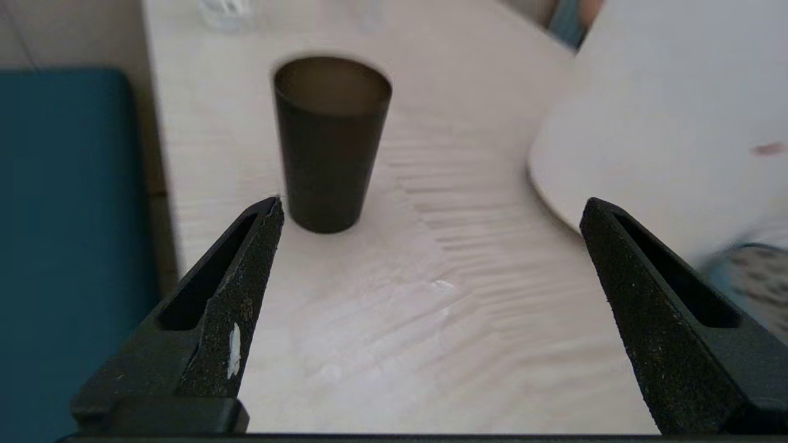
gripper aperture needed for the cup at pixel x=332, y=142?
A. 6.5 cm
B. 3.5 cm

A.

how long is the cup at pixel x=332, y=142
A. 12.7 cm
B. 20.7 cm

A.

